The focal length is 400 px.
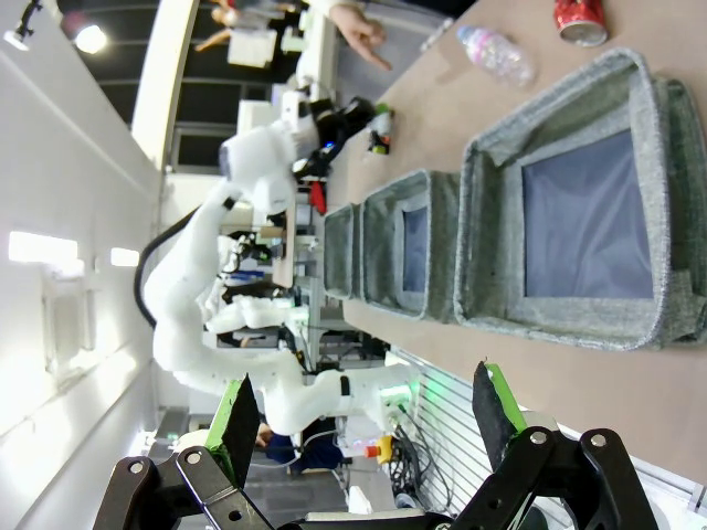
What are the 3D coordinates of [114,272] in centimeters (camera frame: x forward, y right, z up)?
(388.6, -258.9, 4.1)

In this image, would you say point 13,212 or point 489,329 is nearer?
point 489,329

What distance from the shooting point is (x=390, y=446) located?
1102mm

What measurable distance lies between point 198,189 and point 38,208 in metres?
3.846

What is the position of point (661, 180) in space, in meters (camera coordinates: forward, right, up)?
(0.198, 0.198, 0.061)

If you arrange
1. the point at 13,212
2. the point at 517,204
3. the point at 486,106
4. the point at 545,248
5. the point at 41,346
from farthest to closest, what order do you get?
the point at 41,346
the point at 13,212
the point at 486,106
the point at 517,204
the point at 545,248

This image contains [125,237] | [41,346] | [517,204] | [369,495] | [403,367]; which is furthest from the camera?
[125,237]

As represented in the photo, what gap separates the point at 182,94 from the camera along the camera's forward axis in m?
5.429

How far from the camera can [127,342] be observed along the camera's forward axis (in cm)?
418.8

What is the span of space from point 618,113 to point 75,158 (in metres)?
3.633

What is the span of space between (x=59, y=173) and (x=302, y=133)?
2822 millimetres

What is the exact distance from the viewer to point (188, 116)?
5.567 meters

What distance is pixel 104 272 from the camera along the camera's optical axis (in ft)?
11.649

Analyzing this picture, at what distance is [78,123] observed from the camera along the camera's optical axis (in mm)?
2690

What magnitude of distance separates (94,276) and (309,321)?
94.34 inches

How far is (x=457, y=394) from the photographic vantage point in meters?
0.840

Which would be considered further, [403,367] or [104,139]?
[104,139]

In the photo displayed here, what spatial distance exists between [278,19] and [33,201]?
3854mm

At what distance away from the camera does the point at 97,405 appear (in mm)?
3024

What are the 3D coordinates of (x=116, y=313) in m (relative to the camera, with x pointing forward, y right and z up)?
(3.878, -2.562, -0.405)

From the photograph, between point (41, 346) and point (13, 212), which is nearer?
point (13, 212)

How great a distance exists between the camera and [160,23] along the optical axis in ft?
14.872

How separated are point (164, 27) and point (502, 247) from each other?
20.238 ft
